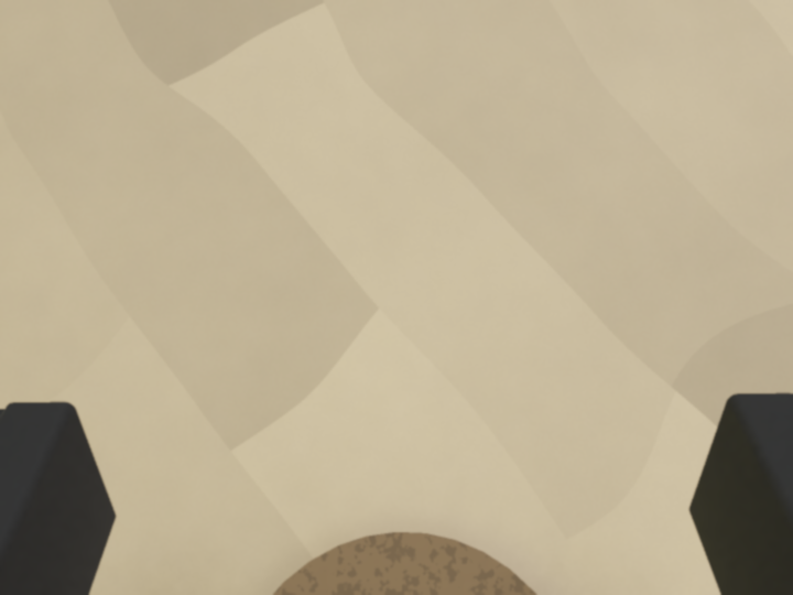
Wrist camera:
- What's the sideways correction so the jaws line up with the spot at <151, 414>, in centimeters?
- left: 7 centimeters
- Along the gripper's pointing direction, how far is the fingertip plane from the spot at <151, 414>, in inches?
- 3 inches
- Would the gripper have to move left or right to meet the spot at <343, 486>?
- left
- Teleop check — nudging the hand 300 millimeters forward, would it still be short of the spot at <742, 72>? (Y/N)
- N
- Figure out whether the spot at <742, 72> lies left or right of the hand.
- right
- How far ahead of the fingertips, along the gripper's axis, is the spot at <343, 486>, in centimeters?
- 6 centimeters
